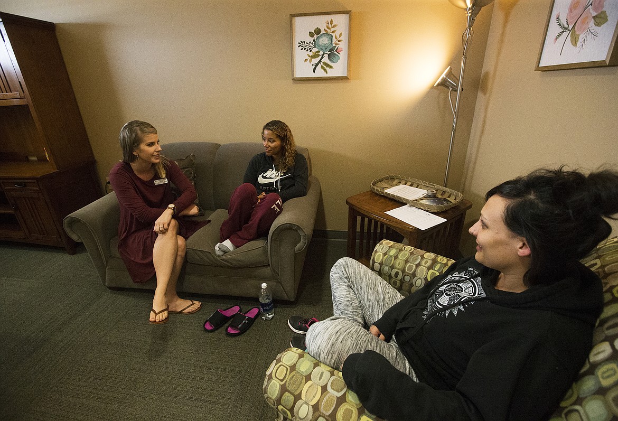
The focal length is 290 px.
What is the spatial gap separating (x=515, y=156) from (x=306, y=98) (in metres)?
1.48

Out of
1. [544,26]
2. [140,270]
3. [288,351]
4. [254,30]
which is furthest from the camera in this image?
[254,30]

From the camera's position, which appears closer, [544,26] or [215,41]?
[544,26]

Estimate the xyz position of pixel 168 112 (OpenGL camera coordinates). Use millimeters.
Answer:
(-1213, 850, -2469)

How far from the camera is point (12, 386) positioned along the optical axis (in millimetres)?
1406

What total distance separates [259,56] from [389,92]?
40.8 inches

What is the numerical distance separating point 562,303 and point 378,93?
1.91m

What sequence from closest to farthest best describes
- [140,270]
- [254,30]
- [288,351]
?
[288,351] < [140,270] < [254,30]

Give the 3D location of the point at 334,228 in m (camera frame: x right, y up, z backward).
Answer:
(0.24, -0.17, -2.71)

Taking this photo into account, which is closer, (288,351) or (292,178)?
(288,351)

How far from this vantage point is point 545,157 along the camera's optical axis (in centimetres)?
140

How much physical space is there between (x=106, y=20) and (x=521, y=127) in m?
3.02

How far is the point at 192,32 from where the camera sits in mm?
2188

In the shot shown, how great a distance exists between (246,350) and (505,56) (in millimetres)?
2304

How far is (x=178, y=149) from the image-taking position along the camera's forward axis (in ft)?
7.54

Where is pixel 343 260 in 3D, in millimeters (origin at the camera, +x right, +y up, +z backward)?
(158, -230, -1322)

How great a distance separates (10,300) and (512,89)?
11.6ft

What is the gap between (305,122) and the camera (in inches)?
92.5

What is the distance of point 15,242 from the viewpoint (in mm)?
2689

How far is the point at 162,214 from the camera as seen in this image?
1766 millimetres

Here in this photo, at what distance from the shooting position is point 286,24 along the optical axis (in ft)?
6.85

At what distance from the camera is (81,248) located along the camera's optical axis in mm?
2592

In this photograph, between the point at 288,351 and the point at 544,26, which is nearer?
the point at 288,351
